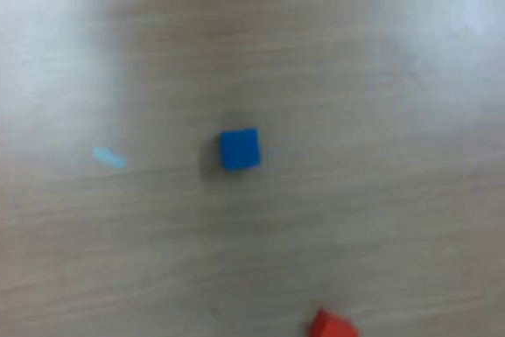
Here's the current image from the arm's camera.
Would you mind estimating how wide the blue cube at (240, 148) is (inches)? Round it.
My estimate is 1 inch.

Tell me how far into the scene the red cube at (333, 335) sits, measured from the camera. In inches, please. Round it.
Roughly 15 inches.

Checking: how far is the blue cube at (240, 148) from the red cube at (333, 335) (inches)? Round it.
6 inches

